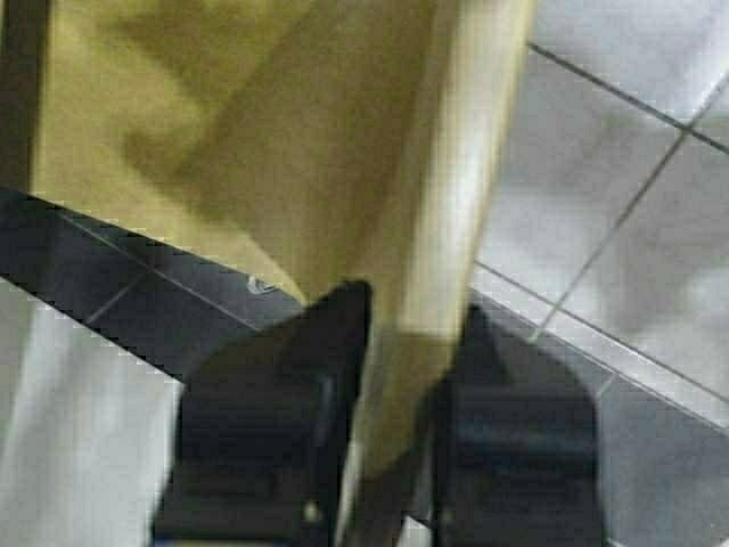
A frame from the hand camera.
Query: When you look at this photo, can you tell me which of the two, point <650, 197> or point <704, 471>, is positioned farther away from the camera that took it?
1: point <650, 197> 2: point <704, 471>
Result: 2
Query: Is point <531, 245> at less than 1900 mm from the camera?
1: Yes 2: No
Result: 1
Query: camera to point <81, 344> distance pls
1: 1612 mm 2: 1019 mm
Result: 2
Query: What's the straight distance from point <704, 471> over to point <575, 47>?
1: 200 mm 2: 643 mm 3: 358 mm
Result: 2
Query: Looking at this photo, what's the depth of point <114, 470>?
1: 1685 mm 2: 910 mm
Result: 2
Query: How far from the camera would you say point <646, 140> is?
1: 1754 mm 2: 887 mm
Result: 2
Query: Point <531, 245> is how far from point <646, 140>?
1: 93 mm 2: 202 mm 3: 43 mm
Result: 2
